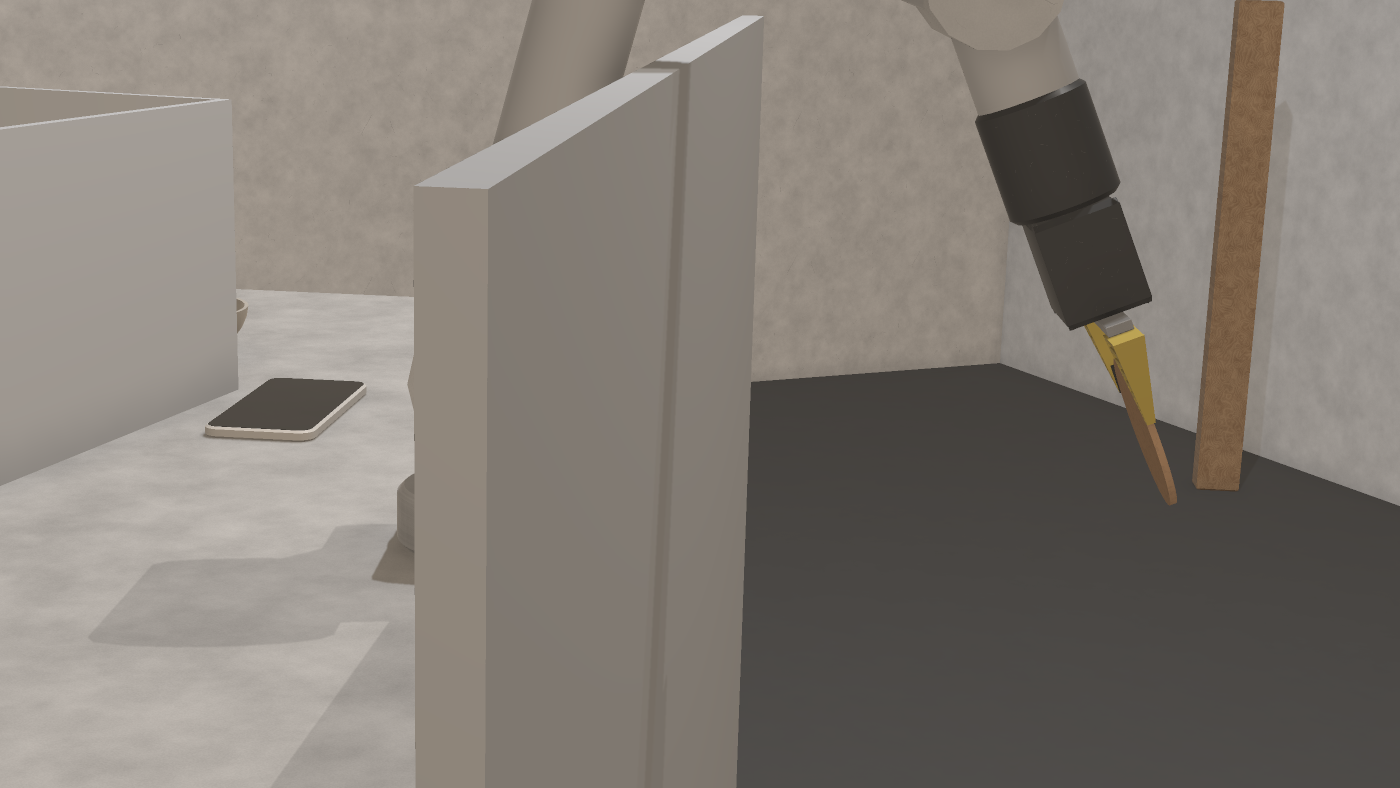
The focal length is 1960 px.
Operator: The phone @ (286, 410) is it farther from camera than the coaster @ (1148, 444)?
Robot: yes
Operator: If you measured straight from the coaster @ (1148, 444) to the phone @ (286, 410) with a ruler, what would you get in feet? Leave out the unit.
Robot: 2.0
Operator: As seen in the photo, which lies farther from the camera: the spot at pixel (850, 86) or the spot at pixel (135, 357)?
Robot: spot at pixel (850, 86)
Operator: What is the depth value of the spot at pixel (1067, 323) in feet? Leave out the unit.
Robot: 3.5
Operator: Does the camera see the spot at pixel (1050, 100) from a shorter distance than the spot at pixel (333, 267)?
Robot: yes
Operator: Which is nearest the camera out of the spot at pixel (1178, 728) and the spot at pixel (240, 666)?
Robot: spot at pixel (240, 666)
Operator: Between the spot at pixel (1050, 100) and the spot at pixel (850, 86), what's the distance in feet? Leave out the unit.
Robot: 13.7
